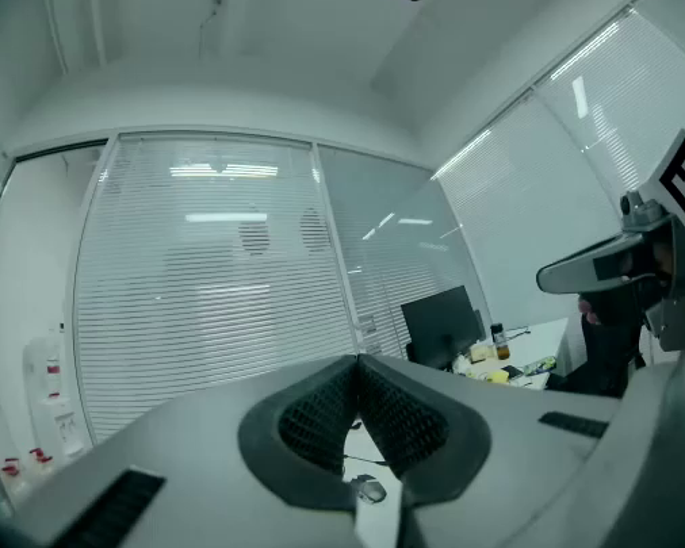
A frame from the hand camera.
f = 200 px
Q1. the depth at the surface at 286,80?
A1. 157 cm

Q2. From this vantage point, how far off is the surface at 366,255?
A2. 122 cm

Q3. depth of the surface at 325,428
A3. 8 cm

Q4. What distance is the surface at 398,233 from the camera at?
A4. 141 cm

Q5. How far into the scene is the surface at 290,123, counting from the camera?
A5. 136 cm

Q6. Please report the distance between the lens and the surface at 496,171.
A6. 140 cm

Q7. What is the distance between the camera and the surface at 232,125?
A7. 113 cm

